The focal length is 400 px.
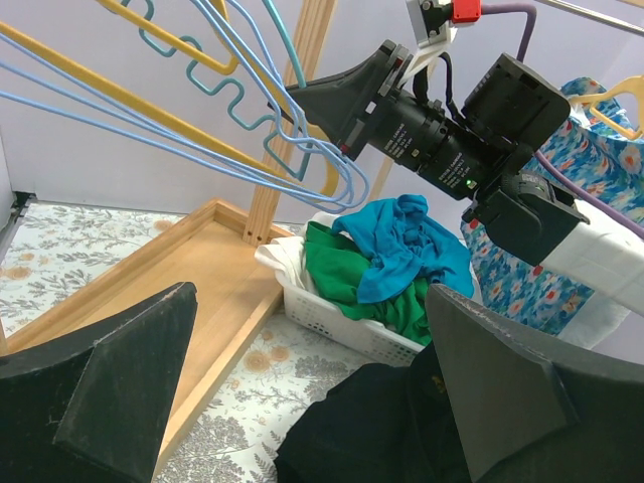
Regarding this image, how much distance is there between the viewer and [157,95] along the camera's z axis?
2.323ft

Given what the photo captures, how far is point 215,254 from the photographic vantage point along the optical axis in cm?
76.1

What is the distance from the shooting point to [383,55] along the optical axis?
12.44 inches

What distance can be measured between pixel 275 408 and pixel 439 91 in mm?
652

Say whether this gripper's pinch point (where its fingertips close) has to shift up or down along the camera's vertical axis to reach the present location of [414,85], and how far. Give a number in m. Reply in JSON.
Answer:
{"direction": "up", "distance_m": 0.157}

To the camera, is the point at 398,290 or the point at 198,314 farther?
the point at 198,314

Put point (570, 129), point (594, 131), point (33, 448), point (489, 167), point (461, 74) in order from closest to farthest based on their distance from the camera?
point (33, 448) → point (489, 167) → point (594, 131) → point (570, 129) → point (461, 74)

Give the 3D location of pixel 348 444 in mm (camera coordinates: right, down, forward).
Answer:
(40, 227, 448)

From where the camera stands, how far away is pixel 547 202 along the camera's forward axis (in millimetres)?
326

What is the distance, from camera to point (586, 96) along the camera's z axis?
0.641 metres

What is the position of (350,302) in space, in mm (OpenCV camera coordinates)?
(54, 85, 587)

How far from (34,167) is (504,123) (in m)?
0.790

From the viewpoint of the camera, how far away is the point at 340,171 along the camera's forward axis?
0.367m

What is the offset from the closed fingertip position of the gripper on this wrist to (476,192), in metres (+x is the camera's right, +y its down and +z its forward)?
(0.150, -0.066, 0.209)

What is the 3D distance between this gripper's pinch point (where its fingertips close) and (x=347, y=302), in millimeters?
448

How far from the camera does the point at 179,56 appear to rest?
2.234ft

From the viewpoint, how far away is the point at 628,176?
48.5 centimetres

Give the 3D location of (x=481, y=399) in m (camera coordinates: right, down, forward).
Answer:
(0.044, 0.040, 0.102)

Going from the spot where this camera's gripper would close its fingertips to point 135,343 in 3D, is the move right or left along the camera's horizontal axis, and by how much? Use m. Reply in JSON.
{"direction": "left", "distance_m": 0.045}

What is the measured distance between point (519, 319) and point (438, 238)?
0.187 metres

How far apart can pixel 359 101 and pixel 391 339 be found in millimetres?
374

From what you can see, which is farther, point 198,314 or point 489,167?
point 198,314

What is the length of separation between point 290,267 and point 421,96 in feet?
1.166

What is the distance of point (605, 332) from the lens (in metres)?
0.547

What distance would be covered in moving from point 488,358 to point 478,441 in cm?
2.5

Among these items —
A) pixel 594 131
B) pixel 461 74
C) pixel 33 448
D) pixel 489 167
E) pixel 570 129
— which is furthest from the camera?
pixel 461 74

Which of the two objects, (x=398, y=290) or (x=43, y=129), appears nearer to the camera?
(x=398, y=290)
